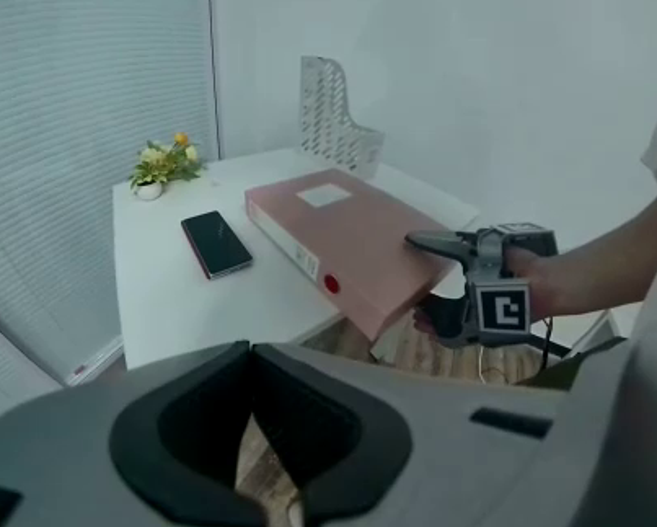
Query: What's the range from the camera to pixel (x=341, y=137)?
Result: In camera coordinates, pixel (x=341, y=137) has a depth of 629 mm.
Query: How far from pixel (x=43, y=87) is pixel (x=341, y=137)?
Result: Pixel (x=341, y=137) and pixel (x=43, y=87) are 812 mm apart.
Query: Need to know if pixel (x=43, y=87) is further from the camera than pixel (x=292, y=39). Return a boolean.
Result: False
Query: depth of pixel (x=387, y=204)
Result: Measured from the camera, pixel (x=387, y=204) is 452 mm away.
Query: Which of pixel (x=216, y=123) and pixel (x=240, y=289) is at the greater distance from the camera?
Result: Of the pair pixel (x=216, y=123) and pixel (x=240, y=289), the one farther out is pixel (x=216, y=123).
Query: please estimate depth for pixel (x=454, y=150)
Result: From where the picture was taken, pixel (x=454, y=150) is about 866 mm away.
